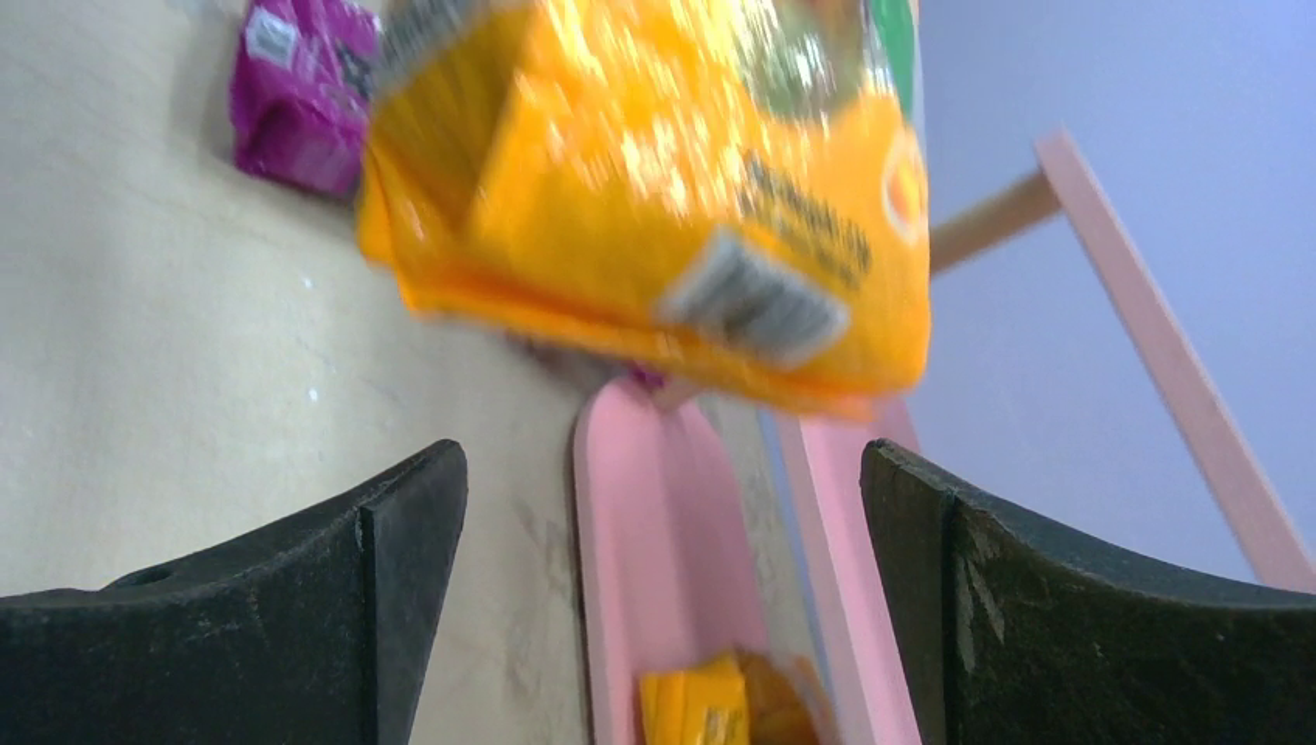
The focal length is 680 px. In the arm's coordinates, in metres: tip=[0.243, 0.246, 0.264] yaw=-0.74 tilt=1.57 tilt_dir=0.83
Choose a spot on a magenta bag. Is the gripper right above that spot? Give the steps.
Magenta bag: pixel (298, 92)
Going straight down, the gripper lands at: (223, 671)
Gap right in the picture ≈ -0.092 m (measured in the arm's xy plane; from this camera angle, the point appears right of the landing spot)
Gap up in the picture ≈ 0.272 m
Picture right, in the arm's axes = (cos(yaw), sin(yaw)) = (cos(-0.74), sin(-0.74)) = (0.738, -0.674)
Picture up, in the arm's axes = (-sin(yaw), cos(yaw)) = (0.674, 0.738)
Move = gap right * picture right + gap up * picture up = -0.092 * (0.738, -0.674) + 0.272 * (0.674, 0.738) = (0.115, 0.263) m
Target = tip + move = (0.243, 0.246) + (0.115, 0.263) = (0.358, 0.509) m
Distance to move = sqrt(0.115^2 + 0.263^2) = 0.287 m
Lined up (within 0.02 m)? 0.287 >= 0.02, so no
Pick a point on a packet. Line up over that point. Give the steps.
Packet: pixel (646, 190)
Going straight down, the gripper lands at: (223, 671)
Gap right in the picture ≈ -0.048 m (measured in the arm's xy plane; from this camera angle, the point appears right of the landing spot)
Gap up in the picture ≈ 0.008 m
Picture right, in the arm's axes = (cos(yaw), sin(yaw)) = (cos(-0.74), sin(-0.74)) = (0.738, -0.674)
Picture up, in the arm's axes = (-sin(yaw), cos(yaw)) = (0.674, 0.738)
Move = gap right * picture right + gap up * picture up = -0.048 * (0.738, -0.674) + 0.008 * (0.674, 0.738) = (-0.030, 0.038) m
Target = tip + move = (0.243, 0.246) + (-0.030, 0.038) = (0.213, 0.284) m
Distance to move = sqrt((-0.030)^2 + 0.038^2) = 0.048 m
Lined up to begin with (within 0.02 m)? 0.048 >= 0.02, so no
